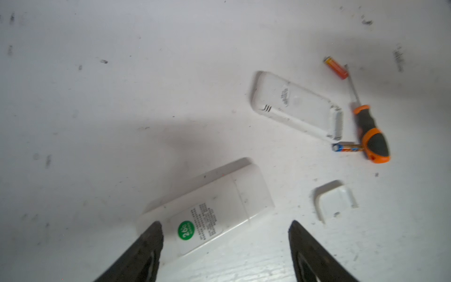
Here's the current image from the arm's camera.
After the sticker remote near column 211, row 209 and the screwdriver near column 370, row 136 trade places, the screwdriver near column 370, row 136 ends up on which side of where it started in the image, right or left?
left

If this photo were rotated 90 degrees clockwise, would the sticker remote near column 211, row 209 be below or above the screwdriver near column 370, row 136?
above

